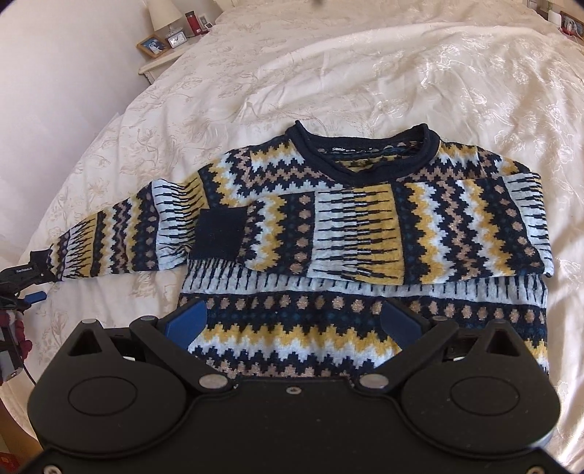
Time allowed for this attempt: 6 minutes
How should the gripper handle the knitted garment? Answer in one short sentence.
Grip the knit gently and move it slowly so the yarn doesn't snag or stretch.
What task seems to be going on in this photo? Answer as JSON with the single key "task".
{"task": "folding a sweater"}
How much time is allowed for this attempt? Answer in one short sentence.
The attempt is allowed 6 minutes.
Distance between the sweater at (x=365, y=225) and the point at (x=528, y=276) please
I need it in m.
0.178 m
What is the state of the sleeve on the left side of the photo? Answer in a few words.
Stretched out to the side
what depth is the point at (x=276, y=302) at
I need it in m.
0.249 m
